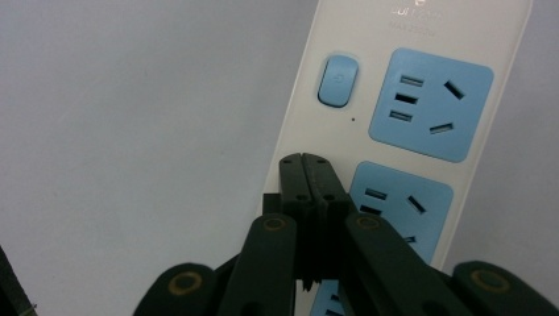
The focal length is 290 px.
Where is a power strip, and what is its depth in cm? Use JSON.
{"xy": [406, 62], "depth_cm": 10.1}
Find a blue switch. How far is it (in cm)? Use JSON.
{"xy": [340, 71], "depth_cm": 10.3}
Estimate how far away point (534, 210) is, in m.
0.123
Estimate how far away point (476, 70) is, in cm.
9.7
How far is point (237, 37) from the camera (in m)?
0.143
